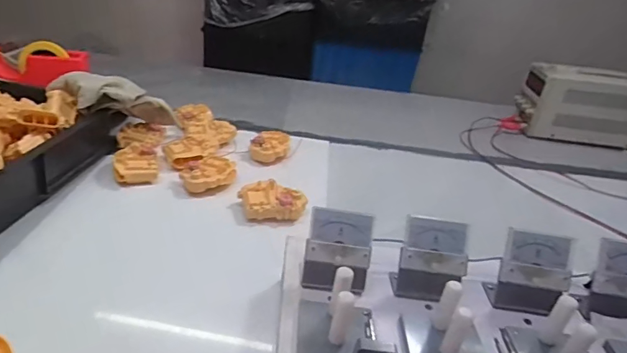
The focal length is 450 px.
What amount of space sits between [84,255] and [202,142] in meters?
0.32

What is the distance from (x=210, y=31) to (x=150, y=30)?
2.165 ft

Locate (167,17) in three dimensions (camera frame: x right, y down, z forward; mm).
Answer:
(-835, -904, 2576)

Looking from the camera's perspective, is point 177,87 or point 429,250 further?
point 177,87

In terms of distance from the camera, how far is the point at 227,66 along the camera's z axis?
7.436 ft

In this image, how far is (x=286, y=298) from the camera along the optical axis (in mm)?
453

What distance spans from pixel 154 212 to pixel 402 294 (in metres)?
0.39

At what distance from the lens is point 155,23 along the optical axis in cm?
261.1

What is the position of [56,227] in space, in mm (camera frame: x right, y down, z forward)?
(-351, 69, 589)

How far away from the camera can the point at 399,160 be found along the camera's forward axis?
1.01 meters

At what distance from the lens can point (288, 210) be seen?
68.2 cm

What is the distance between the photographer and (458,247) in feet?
1.57

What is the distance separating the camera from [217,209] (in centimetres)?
70.0

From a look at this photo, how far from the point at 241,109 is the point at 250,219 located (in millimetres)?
554

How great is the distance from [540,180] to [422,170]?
0.27 metres

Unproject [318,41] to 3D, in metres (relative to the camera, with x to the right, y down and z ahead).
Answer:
(0.018, -0.655, 2.266)

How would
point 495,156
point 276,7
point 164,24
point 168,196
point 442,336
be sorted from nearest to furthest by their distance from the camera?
point 442,336 → point 168,196 → point 495,156 → point 276,7 → point 164,24

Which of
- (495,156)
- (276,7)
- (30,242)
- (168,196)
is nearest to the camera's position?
(30,242)

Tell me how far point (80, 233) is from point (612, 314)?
25.14 inches

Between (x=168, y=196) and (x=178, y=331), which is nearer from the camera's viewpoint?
(x=178, y=331)

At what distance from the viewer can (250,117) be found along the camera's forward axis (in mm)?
1118

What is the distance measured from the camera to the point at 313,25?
222.7 centimetres
